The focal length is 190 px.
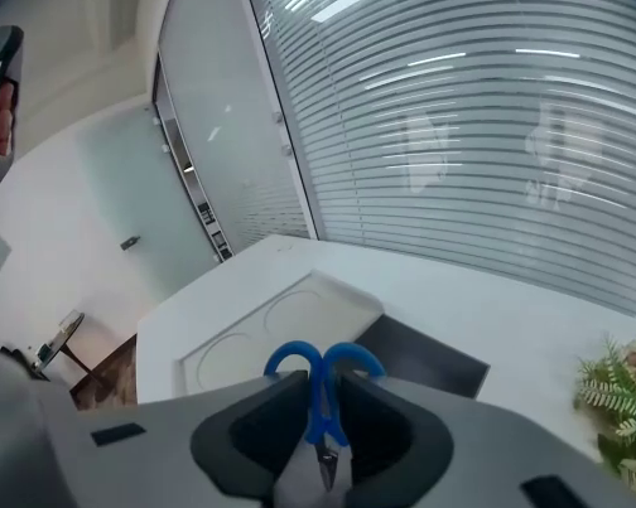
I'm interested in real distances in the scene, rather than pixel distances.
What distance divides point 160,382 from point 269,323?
0.899ft

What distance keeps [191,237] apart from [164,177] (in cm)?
69.3

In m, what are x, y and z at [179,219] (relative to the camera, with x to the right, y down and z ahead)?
(-1.453, -0.393, 1.773)

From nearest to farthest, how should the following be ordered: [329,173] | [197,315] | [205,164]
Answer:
1. [197,315]
2. [329,173]
3. [205,164]

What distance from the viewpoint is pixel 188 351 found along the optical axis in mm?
305

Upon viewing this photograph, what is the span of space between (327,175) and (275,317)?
0.414 m

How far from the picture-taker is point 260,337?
21.3cm

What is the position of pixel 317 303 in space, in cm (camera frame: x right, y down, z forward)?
(-0.1, 6.3, 24.0)

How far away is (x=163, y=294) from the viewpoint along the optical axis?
5.775 ft

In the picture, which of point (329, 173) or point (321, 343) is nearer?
point (321, 343)

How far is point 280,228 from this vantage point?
78.3 centimetres

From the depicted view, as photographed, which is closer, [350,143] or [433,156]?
[433,156]

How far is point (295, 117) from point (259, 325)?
525 millimetres

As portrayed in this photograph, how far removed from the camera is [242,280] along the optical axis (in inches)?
19.43

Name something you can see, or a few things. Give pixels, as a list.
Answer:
- scissors [319, 401]

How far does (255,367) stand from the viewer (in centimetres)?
17.8

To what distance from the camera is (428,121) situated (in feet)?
0.927

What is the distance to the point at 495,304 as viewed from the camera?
229 mm
